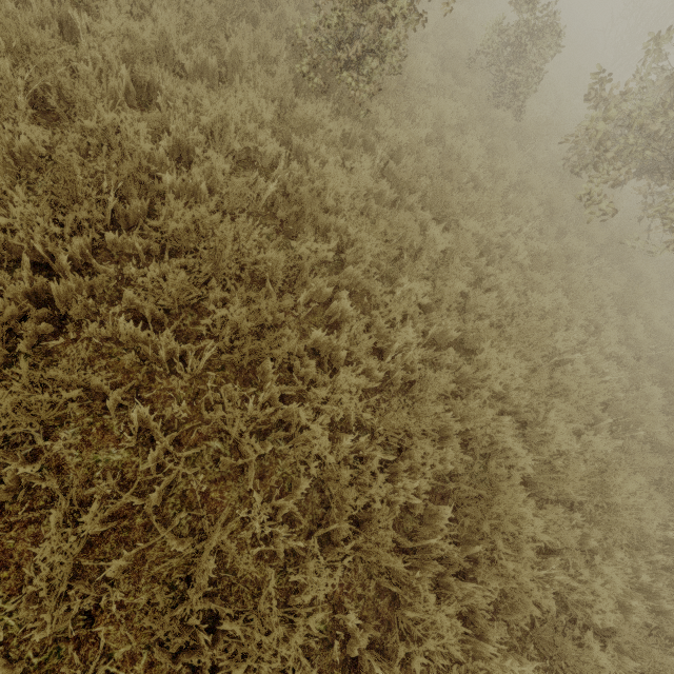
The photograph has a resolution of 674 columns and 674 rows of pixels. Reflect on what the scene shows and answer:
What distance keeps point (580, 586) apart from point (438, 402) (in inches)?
99.1

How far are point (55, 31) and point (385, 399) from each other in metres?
5.46

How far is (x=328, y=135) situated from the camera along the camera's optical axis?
4844 mm

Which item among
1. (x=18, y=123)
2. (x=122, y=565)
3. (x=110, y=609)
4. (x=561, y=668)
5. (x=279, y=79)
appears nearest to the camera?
(x=122, y=565)

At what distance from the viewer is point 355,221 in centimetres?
417

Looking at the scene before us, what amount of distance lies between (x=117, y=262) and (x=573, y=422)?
6.07m

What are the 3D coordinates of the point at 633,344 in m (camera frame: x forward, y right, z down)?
(6.88, 6.05, 0.16)

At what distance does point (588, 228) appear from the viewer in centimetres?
742

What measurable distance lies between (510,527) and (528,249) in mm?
4866

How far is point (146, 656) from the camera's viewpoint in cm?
220

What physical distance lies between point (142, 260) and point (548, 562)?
203 inches

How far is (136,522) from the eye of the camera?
245 centimetres

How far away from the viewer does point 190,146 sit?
3.89m

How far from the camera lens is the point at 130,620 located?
2.23m

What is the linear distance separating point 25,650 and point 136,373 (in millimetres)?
1759

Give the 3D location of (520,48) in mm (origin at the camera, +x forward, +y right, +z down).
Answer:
(8133, 4435, -6951)

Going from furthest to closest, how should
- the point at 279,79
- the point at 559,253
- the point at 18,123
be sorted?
the point at 559,253 > the point at 279,79 > the point at 18,123

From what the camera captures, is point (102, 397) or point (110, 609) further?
point (102, 397)

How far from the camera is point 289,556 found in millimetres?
2793

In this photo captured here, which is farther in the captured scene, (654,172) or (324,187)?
(654,172)

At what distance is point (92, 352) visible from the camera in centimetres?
277

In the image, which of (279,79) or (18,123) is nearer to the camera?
(18,123)

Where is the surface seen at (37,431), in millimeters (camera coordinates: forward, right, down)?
(2420, -2151, 677)
